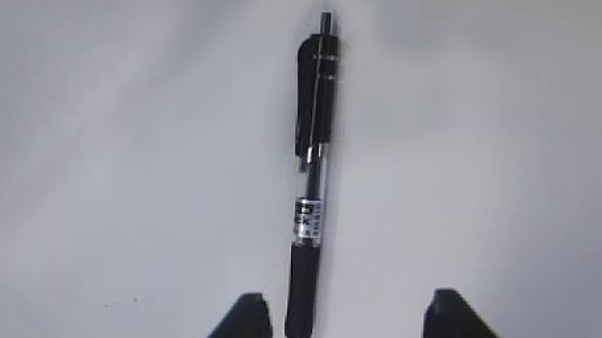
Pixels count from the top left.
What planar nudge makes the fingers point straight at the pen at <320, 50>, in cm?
left: 0.5cm; up: 1.1cm
